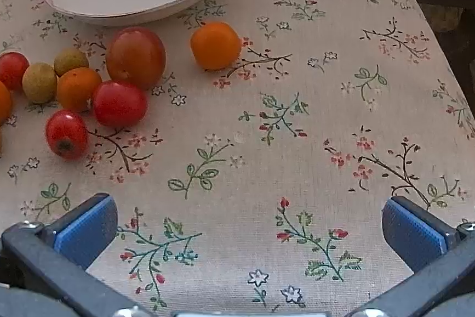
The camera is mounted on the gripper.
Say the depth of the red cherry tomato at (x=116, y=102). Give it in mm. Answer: ~237mm
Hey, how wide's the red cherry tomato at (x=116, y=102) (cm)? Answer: ~3.4cm
